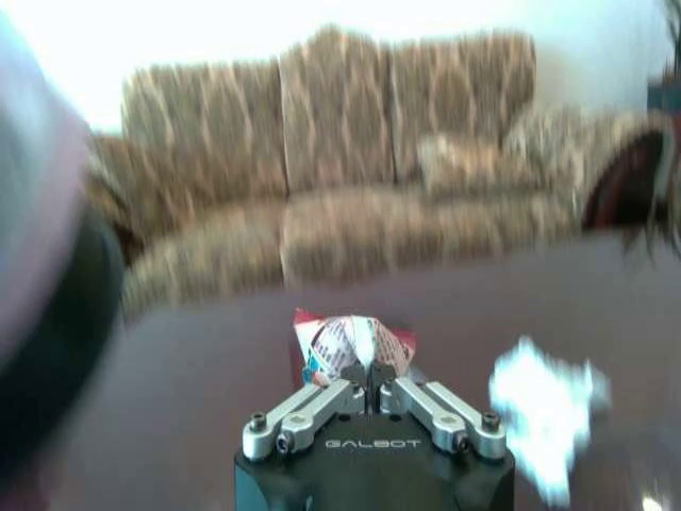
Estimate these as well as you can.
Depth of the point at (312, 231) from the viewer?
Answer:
1.222 metres
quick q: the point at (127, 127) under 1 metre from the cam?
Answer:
No
